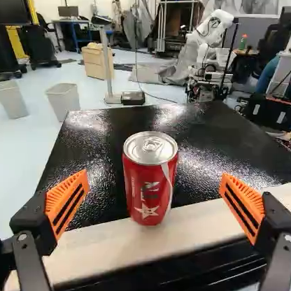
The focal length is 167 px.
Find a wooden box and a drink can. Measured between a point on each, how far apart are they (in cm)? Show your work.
Wooden box: at (95, 60), depth ≈ 324.2 cm
Drink can: at (141, 190), depth ≈ 17.5 cm
Offset across the image ≈ 193.7 cm
Depth offset = 324.2 − 17.5 = 306.7 cm
Straight-line distance = √(offset across the image² + depth offset²) = √(193.7² + 306.7²) = 362.7 cm
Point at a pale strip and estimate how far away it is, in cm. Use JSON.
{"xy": [99, 245], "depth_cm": 19.4}
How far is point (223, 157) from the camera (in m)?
0.323
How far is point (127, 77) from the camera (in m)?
3.601
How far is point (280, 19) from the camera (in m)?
1.840
